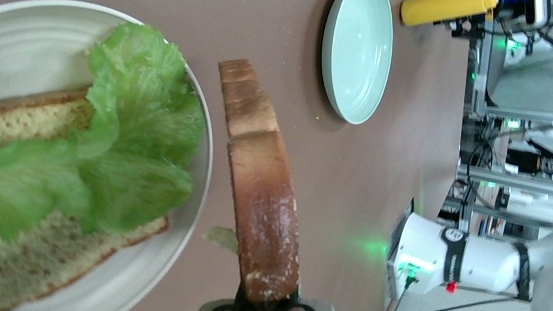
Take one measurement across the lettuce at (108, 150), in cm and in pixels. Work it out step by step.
Real size ≈ 14.0 cm
Edge pixels: (13, 238), (187, 79)
Apparent size = √((187 − 13)² + (238 − 79)²) = 236 px
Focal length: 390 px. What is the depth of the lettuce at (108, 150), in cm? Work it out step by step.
Depth = focal length × real size ÷ apparent size = 390 × 14.0 ÷ 236 = 23.1 cm
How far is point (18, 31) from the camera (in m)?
0.204
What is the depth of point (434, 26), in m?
0.937
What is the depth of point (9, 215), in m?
0.196
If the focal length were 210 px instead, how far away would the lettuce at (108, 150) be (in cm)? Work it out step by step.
Depth = focal length × real size ÷ apparent size = 210 × 14.0 ÷ 236 = 12.5 cm
